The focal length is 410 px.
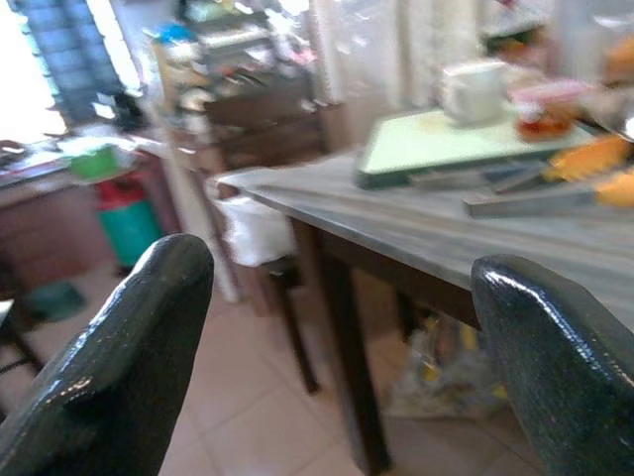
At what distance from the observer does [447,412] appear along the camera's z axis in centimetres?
101.1

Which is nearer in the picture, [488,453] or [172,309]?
[172,309]

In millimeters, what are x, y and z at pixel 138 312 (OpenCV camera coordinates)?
(-31, 13, 68)

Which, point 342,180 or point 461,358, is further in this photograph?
point 461,358

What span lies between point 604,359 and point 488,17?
3.037 feet

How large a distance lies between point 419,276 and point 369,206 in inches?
4.52

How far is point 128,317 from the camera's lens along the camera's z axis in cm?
6.6

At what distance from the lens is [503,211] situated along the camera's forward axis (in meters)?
0.385

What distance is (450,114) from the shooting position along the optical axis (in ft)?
2.065

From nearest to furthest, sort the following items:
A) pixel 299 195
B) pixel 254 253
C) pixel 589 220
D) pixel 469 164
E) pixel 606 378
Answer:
pixel 606 378
pixel 589 220
pixel 469 164
pixel 299 195
pixel 254 253

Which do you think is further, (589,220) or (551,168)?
(551,168)

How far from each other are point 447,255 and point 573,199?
127mm

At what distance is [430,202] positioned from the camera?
17.89 inches

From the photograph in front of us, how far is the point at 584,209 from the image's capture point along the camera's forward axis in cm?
36.4

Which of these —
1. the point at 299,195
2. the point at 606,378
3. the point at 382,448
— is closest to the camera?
the point at 606,378

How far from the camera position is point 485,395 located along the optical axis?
0.919 m

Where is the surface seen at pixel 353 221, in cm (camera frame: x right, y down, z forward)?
(3.7, -1.8, 45.7)

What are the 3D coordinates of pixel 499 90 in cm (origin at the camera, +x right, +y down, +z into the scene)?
(27.2, -22.3, 61.0)

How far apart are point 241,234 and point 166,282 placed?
1.021m

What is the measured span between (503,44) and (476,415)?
33.55 inches

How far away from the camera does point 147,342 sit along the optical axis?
0.213 feet

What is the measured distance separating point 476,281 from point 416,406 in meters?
1.049

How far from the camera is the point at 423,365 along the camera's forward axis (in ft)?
3.438
